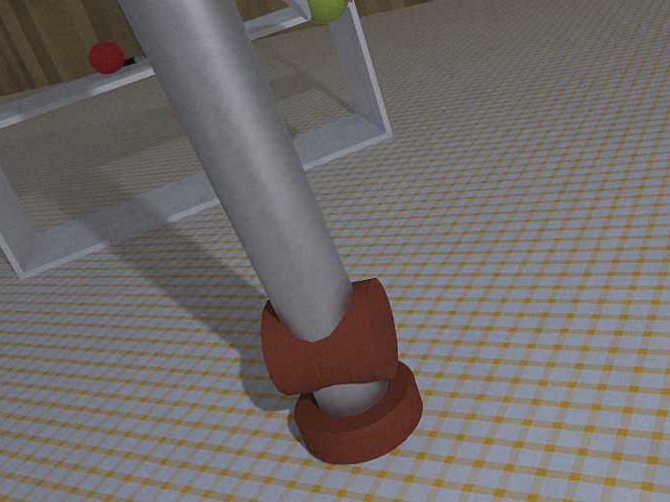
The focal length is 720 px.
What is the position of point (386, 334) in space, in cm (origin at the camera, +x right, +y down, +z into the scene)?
(4.3, 7.0, 60.5)

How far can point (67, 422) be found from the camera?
817 millimetres

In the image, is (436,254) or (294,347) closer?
(294,347)

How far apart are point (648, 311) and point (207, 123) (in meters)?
0.445

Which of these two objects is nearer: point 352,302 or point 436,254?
point 352,302

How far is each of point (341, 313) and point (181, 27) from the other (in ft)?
0.805

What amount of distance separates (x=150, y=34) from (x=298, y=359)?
27.0 cm

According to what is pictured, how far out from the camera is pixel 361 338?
0.563 metres

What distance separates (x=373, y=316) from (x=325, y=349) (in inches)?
1.81

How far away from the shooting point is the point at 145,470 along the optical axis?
695mm

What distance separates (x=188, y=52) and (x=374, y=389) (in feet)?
1.033

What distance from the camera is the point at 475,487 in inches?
21.42

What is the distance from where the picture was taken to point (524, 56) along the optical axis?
158.7 cm

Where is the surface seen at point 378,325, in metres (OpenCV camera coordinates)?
(0.035, 0.060, 0.586)

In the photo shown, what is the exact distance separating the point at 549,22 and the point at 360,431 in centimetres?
150.3

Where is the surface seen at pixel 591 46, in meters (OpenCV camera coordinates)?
(0.542, -0.433, 1.497)

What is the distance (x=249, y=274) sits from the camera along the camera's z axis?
1014mm

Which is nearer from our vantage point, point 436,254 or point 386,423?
point 386,423

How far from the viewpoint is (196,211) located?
4.341 ft

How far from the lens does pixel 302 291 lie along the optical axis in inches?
21.51

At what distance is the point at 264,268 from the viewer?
1.771ft
